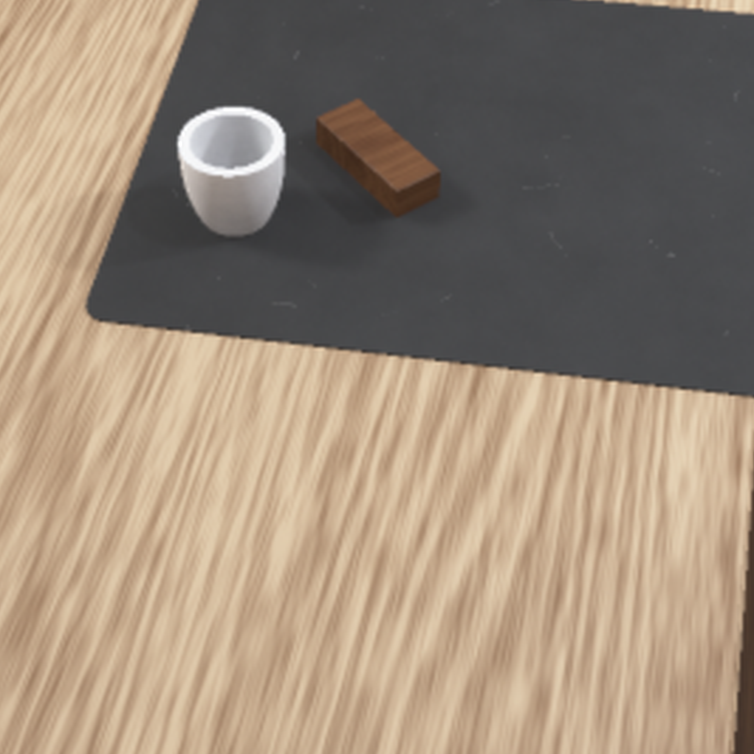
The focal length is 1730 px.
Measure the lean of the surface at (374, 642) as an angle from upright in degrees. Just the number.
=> 90
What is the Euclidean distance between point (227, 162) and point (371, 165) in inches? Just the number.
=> 3
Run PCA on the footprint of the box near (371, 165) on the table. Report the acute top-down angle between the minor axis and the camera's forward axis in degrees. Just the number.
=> 54
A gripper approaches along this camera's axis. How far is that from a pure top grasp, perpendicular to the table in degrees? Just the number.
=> 42
